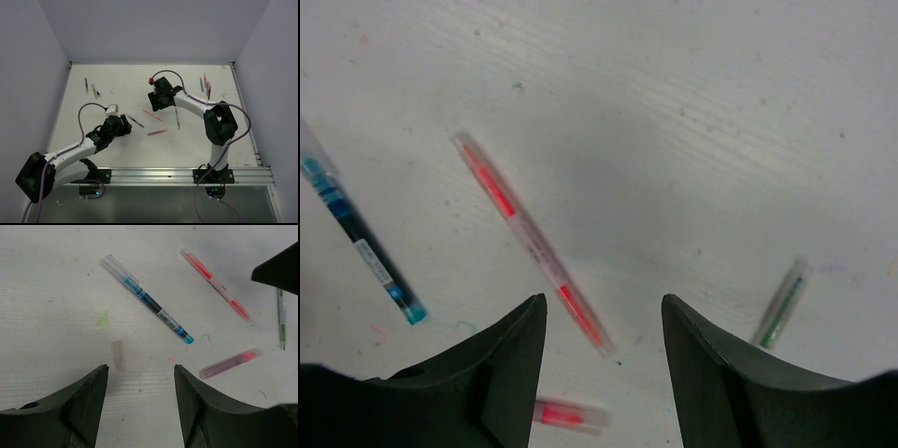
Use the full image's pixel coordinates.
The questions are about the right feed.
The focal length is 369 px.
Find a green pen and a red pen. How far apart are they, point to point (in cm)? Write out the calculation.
Green pen: at (783, 302), depth ≈ 20.8 cm
Red pen: at (534, 243), depth ≈ 21.0 cm
Offset in the image plane ≈ 14.6 cm
Depth offset = 21.0 - 20.8 = 0.2 cm
Total distance = √(offset in the image plane² + depth offset²) = √(14.6² + 0.2²) = 14.6 cm
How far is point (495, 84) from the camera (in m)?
0.190
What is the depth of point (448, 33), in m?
0.185
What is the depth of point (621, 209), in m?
0.202
